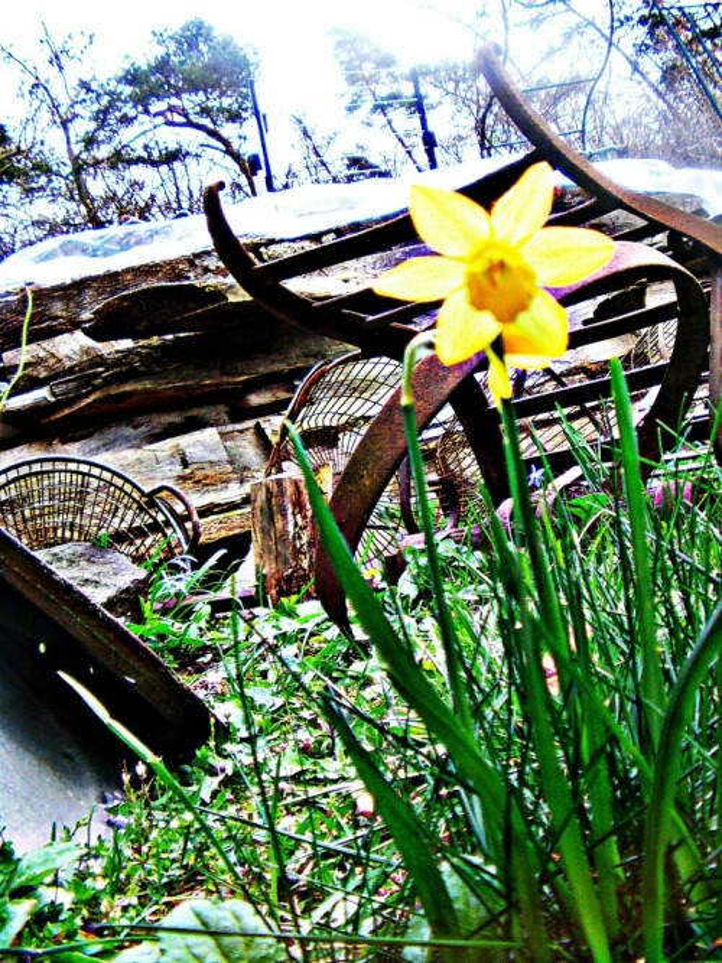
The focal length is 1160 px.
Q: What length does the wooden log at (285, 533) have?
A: It measures roughly 0.22 meters.
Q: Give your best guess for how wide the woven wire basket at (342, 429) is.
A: Best guess: 0.34 meters.
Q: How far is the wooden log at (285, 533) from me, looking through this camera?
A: Its depth is about 1.87 meters.
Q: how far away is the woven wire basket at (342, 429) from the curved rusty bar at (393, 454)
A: Best guess: 0.82 meters.
